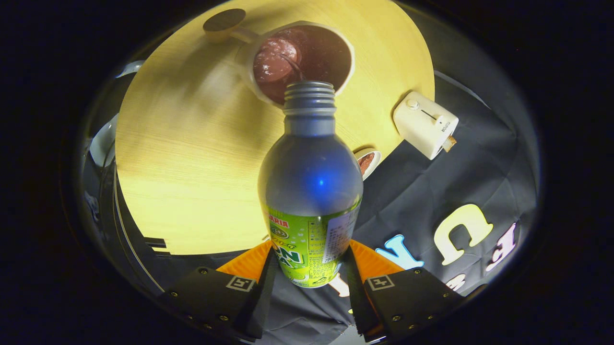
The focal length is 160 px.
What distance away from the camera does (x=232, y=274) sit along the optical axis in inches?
2.95

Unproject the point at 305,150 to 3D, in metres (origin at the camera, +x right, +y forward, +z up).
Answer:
(-0.003, 0.073, 0.015)

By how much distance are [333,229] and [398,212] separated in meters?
0.694

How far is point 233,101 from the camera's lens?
0.566 feet

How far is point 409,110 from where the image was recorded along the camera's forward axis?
30.7 centimetres

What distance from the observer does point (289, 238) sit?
8.7 cm

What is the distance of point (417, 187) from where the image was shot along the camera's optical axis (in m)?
0.602

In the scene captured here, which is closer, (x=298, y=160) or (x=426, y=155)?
(x=298, y=160)

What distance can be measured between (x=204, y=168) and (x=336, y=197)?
0.249 metres

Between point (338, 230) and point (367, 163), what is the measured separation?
0.479 m

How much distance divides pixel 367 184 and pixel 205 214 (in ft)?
2.255

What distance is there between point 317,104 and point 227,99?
172 mm

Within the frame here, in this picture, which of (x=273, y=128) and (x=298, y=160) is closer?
(x=298, y=160)

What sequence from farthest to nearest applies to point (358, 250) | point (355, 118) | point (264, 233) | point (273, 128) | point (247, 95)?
point (264, 233) → point (355, 118) → point (273, 128) → point (247, 95) → point (358, 250)

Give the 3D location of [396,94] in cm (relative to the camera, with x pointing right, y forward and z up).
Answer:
(22.7, 31.6, 25.8)

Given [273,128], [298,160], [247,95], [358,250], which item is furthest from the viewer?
[273,128]

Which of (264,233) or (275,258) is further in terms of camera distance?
(264,233)

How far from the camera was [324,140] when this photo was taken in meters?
0.076

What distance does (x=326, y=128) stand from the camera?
7.6cm

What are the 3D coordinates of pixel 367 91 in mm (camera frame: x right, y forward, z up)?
(120, 272, 214)

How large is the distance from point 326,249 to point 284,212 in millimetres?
44

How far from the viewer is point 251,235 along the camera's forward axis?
51.8 centimetres

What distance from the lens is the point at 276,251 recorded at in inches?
4.33
